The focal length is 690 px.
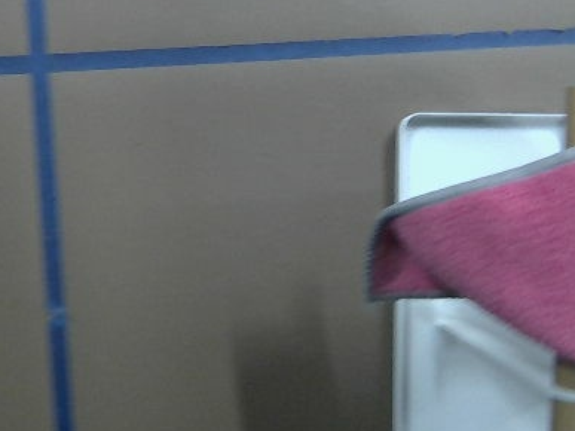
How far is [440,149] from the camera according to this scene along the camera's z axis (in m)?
0.402

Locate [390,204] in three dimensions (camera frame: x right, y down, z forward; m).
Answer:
(0.059, -0.006, 0.399)

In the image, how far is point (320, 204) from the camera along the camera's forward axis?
393 mm

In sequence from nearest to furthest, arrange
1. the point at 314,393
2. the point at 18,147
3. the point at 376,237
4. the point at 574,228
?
the point at 574,228 → the point at 376,237 → the point at 18,147 → the point at 314,393

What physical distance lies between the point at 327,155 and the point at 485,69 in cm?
10.7

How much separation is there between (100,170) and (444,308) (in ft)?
0.692

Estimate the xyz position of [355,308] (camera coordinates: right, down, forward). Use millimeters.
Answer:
(39, 53, 398)

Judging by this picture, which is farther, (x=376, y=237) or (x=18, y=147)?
(x=18, y=147)

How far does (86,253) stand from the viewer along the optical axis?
0.375 m

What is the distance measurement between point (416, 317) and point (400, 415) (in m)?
0.057

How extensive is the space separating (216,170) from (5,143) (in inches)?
4.45

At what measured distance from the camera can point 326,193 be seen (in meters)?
0.393

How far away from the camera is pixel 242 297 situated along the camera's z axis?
38.8cm

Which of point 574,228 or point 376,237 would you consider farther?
point 376,237

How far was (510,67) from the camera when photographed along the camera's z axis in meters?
0.407

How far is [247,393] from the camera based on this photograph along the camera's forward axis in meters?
0.390

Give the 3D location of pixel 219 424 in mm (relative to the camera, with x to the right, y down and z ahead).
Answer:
(-38, 117, 388)

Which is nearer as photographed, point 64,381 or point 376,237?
point 376,237

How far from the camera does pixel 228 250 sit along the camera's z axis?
0.386 meters

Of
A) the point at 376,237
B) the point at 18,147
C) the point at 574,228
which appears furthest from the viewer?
the point at 18,147

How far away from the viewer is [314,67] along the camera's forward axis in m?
0.391

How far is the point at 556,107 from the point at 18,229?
12.41 inches

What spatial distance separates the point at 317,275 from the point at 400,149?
8.7cm
